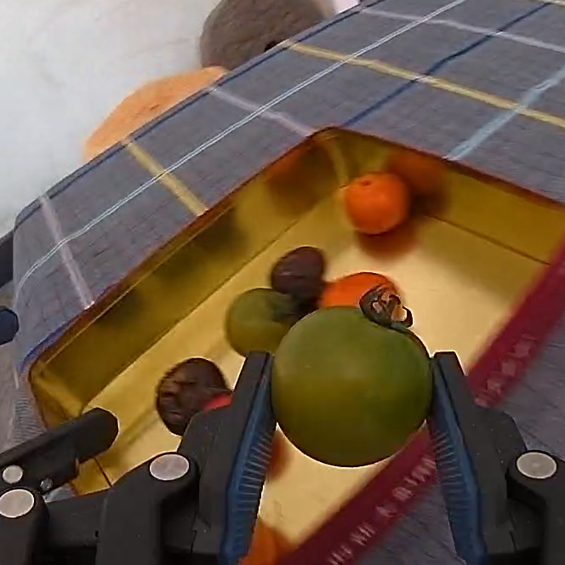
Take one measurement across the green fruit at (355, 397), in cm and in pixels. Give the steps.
Physical span ≈ 3.5 cm
Opposite edges: (325, 308), (377, 461)
Apparent span = sqrt((377 - 325)^2 + (461 - 308)^2) = 162 px
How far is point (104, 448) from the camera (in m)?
0.167
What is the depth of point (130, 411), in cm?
26.0
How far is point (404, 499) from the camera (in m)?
0.180
